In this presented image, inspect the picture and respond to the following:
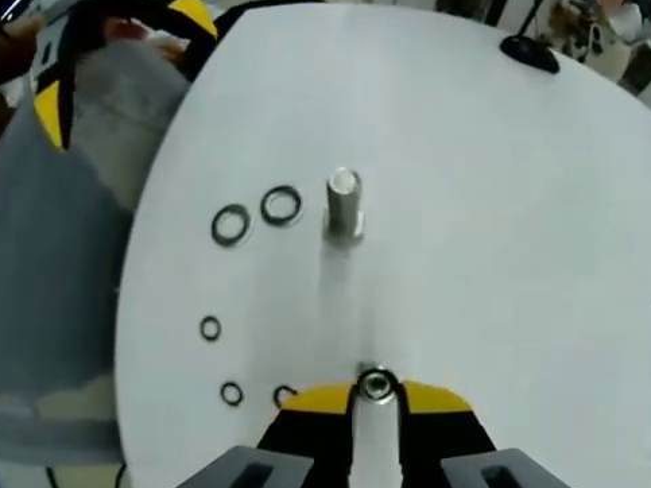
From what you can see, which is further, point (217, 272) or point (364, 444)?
point (217, 272)

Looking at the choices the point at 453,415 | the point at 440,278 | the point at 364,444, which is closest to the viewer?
the point at 453,415

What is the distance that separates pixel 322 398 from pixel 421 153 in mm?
214

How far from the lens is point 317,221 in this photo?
0.706 feet

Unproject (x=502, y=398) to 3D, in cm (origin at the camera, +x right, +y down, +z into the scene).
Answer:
(12.8, 11.5, 15.9)

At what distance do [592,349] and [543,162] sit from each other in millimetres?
197

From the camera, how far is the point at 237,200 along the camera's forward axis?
0.744 feet

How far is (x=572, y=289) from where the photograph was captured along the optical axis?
0.18 metres

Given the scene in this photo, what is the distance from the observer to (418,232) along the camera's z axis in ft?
0.68

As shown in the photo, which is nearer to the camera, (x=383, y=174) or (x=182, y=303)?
(x=182, y=303)

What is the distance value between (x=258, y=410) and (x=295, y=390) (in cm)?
3.3

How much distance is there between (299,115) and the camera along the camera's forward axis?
25.5cm

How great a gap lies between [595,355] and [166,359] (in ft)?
1.22

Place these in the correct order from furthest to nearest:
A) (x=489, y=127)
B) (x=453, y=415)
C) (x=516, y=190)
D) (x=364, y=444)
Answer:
(x=489, y=127) > (x=516, y=190) > (x=364, y=444) > (x=453, y=415)

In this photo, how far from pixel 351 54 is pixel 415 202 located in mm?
213

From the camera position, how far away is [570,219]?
202 mm

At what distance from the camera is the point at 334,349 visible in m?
0.18

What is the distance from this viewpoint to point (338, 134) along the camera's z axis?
243mm

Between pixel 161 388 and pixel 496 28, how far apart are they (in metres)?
0.67

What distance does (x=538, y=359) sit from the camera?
165mm

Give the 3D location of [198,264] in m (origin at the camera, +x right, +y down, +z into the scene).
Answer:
(-0.101, 0.015, 0.210)

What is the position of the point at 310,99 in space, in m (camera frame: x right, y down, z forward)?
(-0.019, -0.145, 0.262)

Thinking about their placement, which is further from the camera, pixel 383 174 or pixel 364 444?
pixel 383 174
